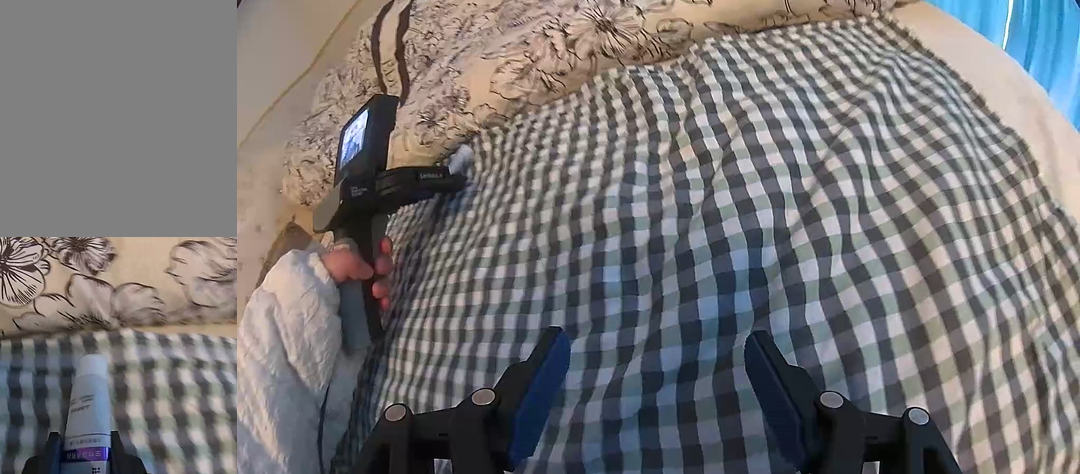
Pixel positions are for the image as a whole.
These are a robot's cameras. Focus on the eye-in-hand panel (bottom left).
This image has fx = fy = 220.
(1) Less than 80 mm from the camera: is that where the point at 74,436 is? Reply YES or NO.
Solution: NO
(2) Less than 200 mm from the camera: is that where the grey-and-white tube near 88,424 is? Reply YES or NO.
Solution: YES
(3) Less than 300 mm from the camera: is that where the point at 108,305 is? Reply YES or NO.
Solution: YES
(4) Less than 63 mm from the camera: is that where the point at 173,398 is? Reply YES or NO.
Solution: NO
(5) Less than 57 mm from the camera: is that where the point at 36,283 is? Reply YES or NO.
Solution: NO
(6) Less than 70 mm from the camera: is that where the point at 2,348 is? Reply YES or NO.
Solution: NO
(7) Report the depth value at the point at 16,335.
Solution: approx. 148 mm
